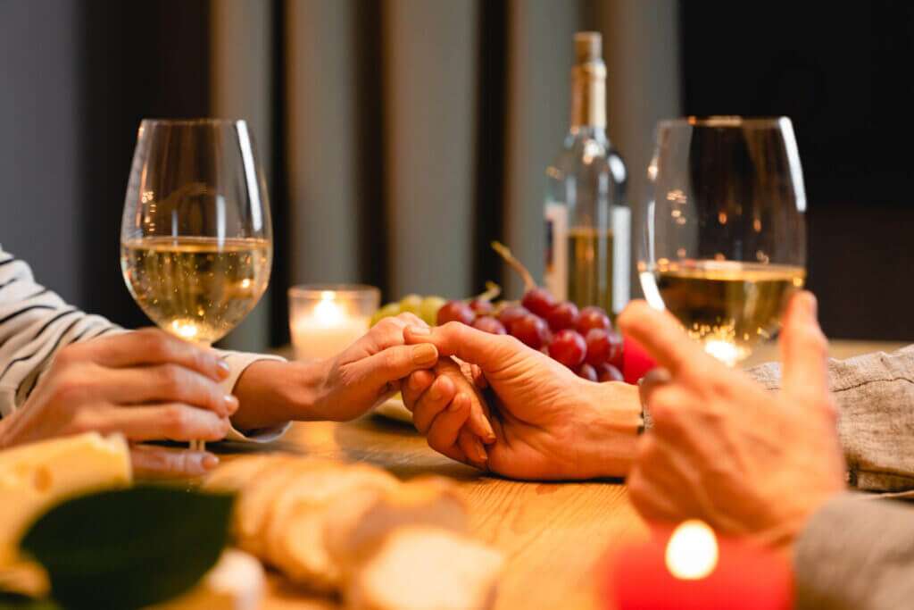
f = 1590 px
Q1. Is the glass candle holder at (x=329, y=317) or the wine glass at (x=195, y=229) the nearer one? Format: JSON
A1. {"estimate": "wine glass"}

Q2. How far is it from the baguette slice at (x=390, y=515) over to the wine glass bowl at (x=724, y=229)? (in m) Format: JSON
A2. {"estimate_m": 0.23}

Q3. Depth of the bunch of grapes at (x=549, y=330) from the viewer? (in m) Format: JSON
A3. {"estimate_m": 1.15}

